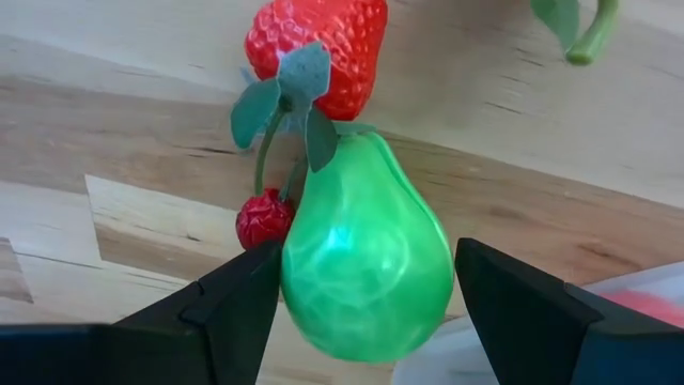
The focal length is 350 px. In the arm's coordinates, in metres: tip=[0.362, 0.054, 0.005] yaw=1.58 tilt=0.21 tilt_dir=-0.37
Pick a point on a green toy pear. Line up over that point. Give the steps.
Green toy pear: pixel (363, 214)
Going straight down, the gripper lands at: (376, 256)
Offset right in the image ≈ -0.004 m
Offset up in the image ≈ 0.024 m
Image right, in the arm's axes = (cos(yaw), sin(yaw)) = (cos(1.58), sin(1.58)) = (-0.009, 1.000)
Image up, in the arm's axes = (-sin(yaw), cos(yaw)) = (-1.000, -0.009)
Move = offset right · image right + offset up · image up = -0.004 · (-0.009, 1.000) + 0.024 · (-1.000, -0.009) = (-0.024, -0.004) m
Goal = tip + move = (0.362, 0.054) + (-0.024, -0.004) = (0.338, 0.050) m
Length of the move = √((-0.024)² + (-0.004)²) = 0.024 m
Already lined up (within 0.02 m)? 0.024 ≥ 0.02, so no
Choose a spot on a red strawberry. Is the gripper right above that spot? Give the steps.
Red strawberry: pixel (347, 59)
Going straight down, the gripper lands at: (376, 256)
Offset right in the image ≈ -0.008 m
Offset up in the image ≈ 0.059 m
Image right, in the arm's axes = (cos(yaw), sin(yaw)) = (cos(1.58), sin(1.58)) = (-0.009, 1.000)
Image up, in the arm's axes = (-sin(yaw), cos(yaw)) = (-1.000, -0.009)
Move = offset right · image right + offset up · image up = -0.008 · (-0.009, 1.000) + 0.059 · (-1.000, -0.009) = (-0.059, -0.009) m
Goal = tip + move = (0.362, 0.054) + (-0.059, -0.009) = (0.303, 0.045) m
Length of the move = √((-0.059)² + (-0.009)²) = 0.060 m
Lined up (within 0.02 m)? 0.060 ≥ 0.02, so no
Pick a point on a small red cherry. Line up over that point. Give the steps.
Small red cherry: pixel (262, 219)
Going straight down, the gripper lands at: (376, 256)
Offset right in the image ≈ -0.036 m
Offset up in the image ≈ 0.009 m
Image right, in the arm's axes = (cos(yaw), sin(yaw)) = (cos(1.58), sin(1.58)) = (-0.009, 1.000)
Image up, in the arm's axes = (-sin(yaw), cos(yaw)) = (-1.000, -0.009)
Move = offset right · image right + offset up · image up = -0.036 · (-0.009, 1.000) + 0.009 · (-1.000, -0.009) = (-0.009, -0.036) m
Goal = tip + move = (0.362, 0.054) + (-0.009, -0.036) = (0.353, 0.018) m
Length of the move = √((-0.009)² + (-0.036)²) = 0.037 m
Already lined up (within 0.02 m)? 0.037 ≥ 0.02, so no
